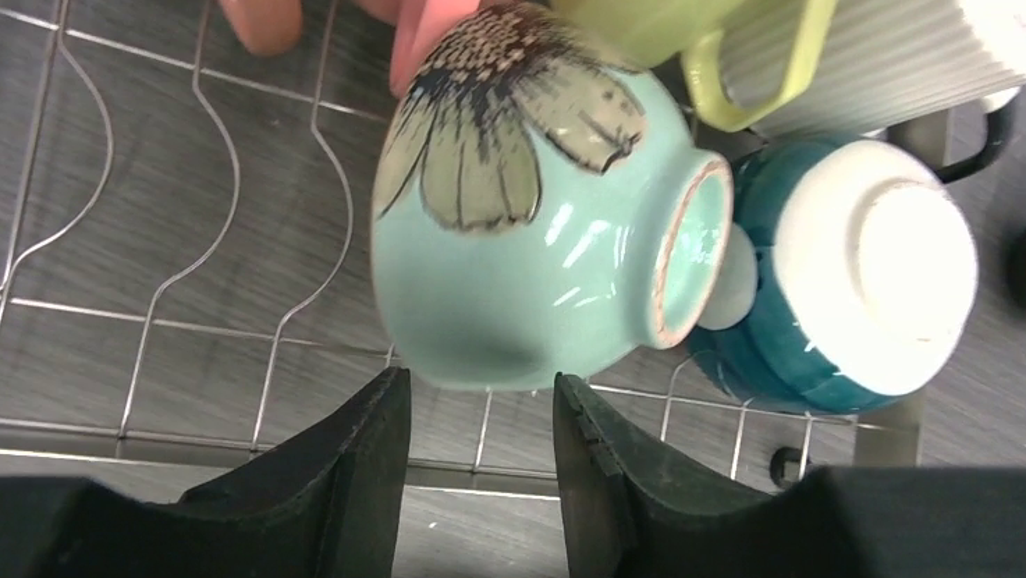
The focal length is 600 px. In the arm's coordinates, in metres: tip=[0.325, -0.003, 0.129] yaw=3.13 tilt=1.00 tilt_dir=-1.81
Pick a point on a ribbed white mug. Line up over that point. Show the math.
Ribbed white mug: pixel (943, 38)
Going straight down, the gripper lands at: (468, 384)
Gap right in the image ≈ 0.141 m
Gap up in the image ≈ 0.105 m
Image right, in the arm's axes = (cos(yaw), sin(yaw)) = (cos(3.13), sin(3.13)) = (-1.000, 0.012)
Image up, in the arm's axes = (-sin(yaw), cos(yaw)) = (-0.012, -1.000)
Move = gap right · image right + gap up · image up = 0.141 · (-1.000, 0.012) + 0.105 · (-0.012, -1.000) = (-0.142, -0.103) m
Goal = tip + move = (0.325, -0.003) + (-0.142, -0.103) = (0.183, -0.106) m
Length of the move = √((-0.142)² + (-0.103)²) = 0.175 m
Lined up to begin with (within 0.02 m)? 0.175 ≥ 0.02, so no
